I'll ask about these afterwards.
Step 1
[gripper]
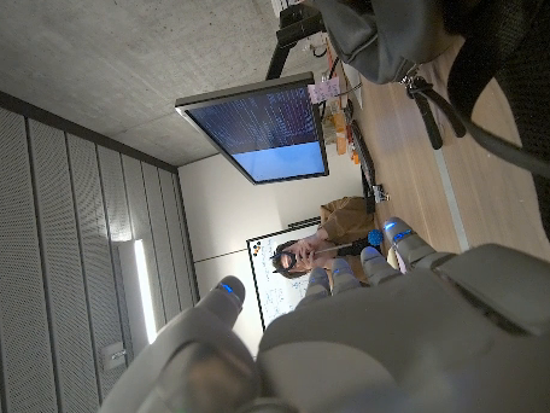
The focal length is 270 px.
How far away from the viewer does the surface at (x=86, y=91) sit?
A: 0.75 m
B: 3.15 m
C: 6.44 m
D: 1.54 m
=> D
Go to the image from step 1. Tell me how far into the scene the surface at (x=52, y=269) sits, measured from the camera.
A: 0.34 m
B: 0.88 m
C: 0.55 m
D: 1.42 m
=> D
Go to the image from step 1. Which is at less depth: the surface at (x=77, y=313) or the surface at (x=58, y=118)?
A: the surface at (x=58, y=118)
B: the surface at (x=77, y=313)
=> B
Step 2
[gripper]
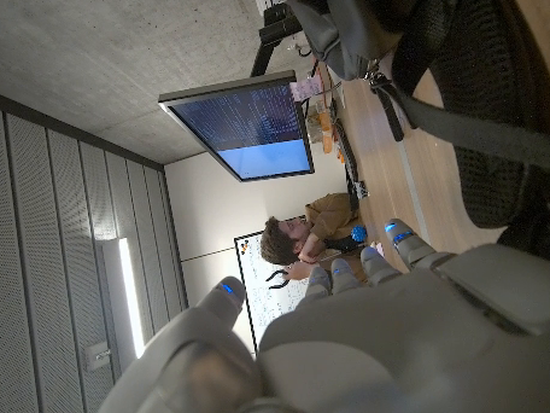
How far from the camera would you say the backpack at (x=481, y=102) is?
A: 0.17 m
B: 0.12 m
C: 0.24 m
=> B
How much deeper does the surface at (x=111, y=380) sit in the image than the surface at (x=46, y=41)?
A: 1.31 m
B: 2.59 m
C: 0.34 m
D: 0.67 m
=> C
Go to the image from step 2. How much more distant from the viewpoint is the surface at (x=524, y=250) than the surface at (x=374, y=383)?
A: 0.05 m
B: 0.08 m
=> A
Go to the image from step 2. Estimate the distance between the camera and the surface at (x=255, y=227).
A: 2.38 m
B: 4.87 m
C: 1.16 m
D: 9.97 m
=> A
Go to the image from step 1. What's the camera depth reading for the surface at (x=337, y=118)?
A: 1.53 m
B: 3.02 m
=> A
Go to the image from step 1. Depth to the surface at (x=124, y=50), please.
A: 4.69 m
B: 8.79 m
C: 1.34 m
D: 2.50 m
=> C
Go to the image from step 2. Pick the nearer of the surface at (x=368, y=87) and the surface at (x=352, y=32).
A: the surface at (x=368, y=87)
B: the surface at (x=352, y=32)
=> B
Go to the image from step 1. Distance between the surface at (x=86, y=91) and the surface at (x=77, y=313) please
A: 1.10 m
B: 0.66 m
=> A
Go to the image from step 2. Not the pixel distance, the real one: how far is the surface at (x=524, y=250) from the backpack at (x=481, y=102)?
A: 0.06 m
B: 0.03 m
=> A
